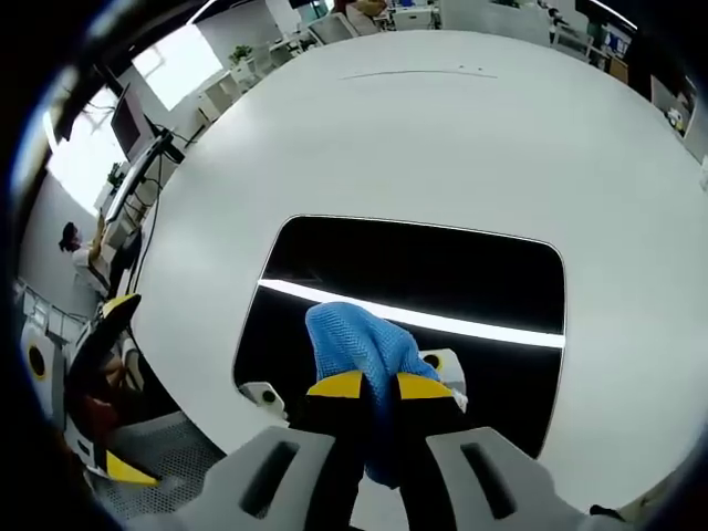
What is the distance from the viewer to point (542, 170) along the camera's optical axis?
0.529ft

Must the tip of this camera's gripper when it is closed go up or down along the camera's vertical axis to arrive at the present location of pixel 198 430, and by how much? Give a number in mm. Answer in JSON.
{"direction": "down", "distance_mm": 102}

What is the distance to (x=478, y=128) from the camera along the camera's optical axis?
199 millimetres

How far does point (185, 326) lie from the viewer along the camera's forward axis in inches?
7.56

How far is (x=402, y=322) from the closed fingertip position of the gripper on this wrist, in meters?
0.03

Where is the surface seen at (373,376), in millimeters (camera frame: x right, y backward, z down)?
(3, -102, 51)

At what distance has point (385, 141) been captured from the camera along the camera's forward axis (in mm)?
218

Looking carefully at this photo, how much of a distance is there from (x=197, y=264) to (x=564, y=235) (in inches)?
14.49

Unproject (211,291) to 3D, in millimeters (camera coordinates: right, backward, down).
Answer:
(-156, -198, 22)

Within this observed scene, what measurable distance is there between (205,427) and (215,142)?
56.6cm

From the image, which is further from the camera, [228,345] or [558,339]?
[228,345]

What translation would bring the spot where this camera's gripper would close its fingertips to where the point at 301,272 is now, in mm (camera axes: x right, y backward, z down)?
(-61, -46, -53)

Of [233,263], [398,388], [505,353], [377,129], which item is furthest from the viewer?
[377,129]

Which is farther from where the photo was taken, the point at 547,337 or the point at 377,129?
the point at 377,129

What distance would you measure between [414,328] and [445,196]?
0.348 ft

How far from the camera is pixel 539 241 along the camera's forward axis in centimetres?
13.8

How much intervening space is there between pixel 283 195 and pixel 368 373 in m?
0.19

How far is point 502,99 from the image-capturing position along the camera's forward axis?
0.718 feet

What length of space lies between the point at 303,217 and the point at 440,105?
0.727 feet

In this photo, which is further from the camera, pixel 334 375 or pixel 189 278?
pixel 189 278

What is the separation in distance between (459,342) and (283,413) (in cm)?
12.8

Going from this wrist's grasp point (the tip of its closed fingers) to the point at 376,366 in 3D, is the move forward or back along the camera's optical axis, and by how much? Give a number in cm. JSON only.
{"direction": "back", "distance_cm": 2.3}

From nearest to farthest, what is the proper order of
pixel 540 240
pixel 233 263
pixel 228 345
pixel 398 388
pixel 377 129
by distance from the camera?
pixel 398 388, pixel 540 240, pixel 228 345, pixel 233 263, pixel 377 129

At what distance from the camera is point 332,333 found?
0.360ft

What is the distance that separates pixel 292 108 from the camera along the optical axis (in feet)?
1.06

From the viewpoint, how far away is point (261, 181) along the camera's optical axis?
0.24 metres

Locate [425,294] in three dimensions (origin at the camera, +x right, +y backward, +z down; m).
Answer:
(0.037, -0.144, 0.016)
